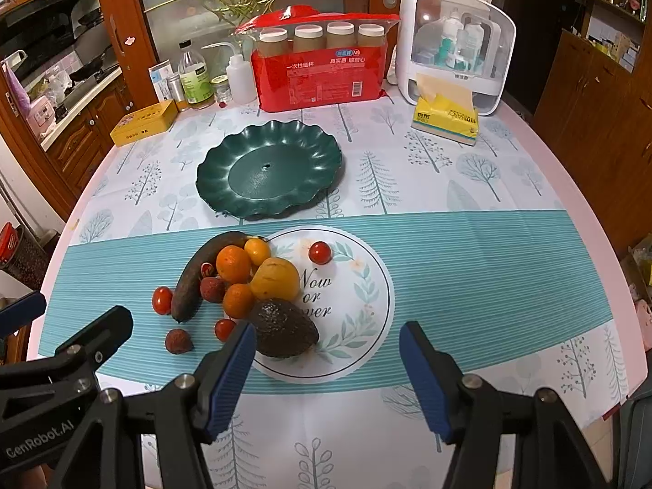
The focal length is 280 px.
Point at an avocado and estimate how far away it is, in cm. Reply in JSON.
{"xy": [286, 332], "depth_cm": 25.2}
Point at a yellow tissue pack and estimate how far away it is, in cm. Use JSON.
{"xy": [444, 109], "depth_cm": 46.1}
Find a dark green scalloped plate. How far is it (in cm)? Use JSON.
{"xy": [271, 167], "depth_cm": 44.6}
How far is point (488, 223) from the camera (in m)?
0.376
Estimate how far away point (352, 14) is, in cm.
40.8
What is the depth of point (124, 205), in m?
0.430
